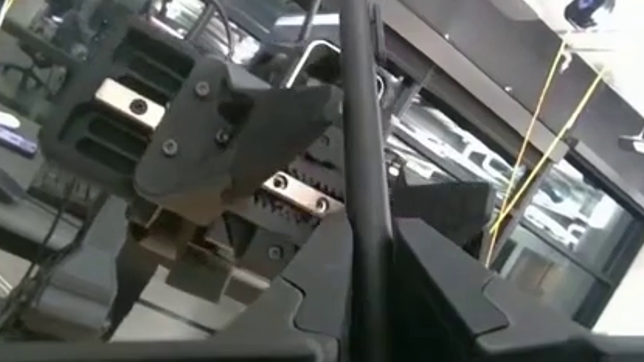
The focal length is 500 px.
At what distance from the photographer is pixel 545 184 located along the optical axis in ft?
13.841

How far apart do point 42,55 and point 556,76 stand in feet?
12.108

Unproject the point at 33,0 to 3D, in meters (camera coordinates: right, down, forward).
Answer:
(-1.782, -1.112, 3.043)

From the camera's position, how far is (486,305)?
2.62 inches

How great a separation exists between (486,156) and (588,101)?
993 millimetres

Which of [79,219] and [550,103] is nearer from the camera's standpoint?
[79,219]

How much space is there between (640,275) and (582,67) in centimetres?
206.1

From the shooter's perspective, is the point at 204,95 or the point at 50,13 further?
the point at 50,13

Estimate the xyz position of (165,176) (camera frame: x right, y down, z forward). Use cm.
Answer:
(-5.5, -0.2, 18.0)

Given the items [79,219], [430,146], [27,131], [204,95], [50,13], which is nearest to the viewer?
[204,95]

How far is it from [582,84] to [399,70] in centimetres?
158.9

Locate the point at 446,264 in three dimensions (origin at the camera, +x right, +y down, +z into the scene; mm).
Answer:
(19, 13, 79)

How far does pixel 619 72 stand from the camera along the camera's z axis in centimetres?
382.4

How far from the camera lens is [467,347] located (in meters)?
0.062

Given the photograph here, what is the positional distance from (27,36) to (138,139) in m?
3.489

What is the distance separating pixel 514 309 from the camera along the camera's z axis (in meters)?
0.065

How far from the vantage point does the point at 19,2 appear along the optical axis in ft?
9.926

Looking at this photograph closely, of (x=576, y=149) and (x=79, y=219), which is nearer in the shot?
(x=79, y=219)

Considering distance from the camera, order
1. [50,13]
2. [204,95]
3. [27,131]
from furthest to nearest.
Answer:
1. [50,13]
2. [27,131]
3. [204,95]

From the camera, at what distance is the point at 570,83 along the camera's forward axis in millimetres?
3930

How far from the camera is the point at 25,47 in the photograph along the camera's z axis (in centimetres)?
309.2

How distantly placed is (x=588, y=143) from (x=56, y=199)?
167.41 inches

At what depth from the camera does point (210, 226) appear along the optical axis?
18.9 cm
